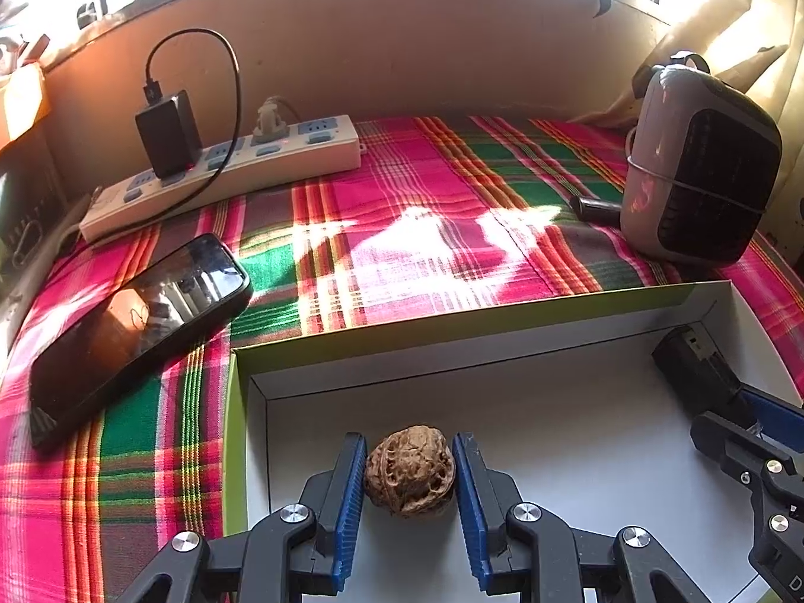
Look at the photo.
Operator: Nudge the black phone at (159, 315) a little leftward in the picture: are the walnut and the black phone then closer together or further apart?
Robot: further apart
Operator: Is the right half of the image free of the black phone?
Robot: yes
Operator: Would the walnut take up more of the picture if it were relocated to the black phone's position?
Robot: no
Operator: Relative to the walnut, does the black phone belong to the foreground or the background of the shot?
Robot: the background
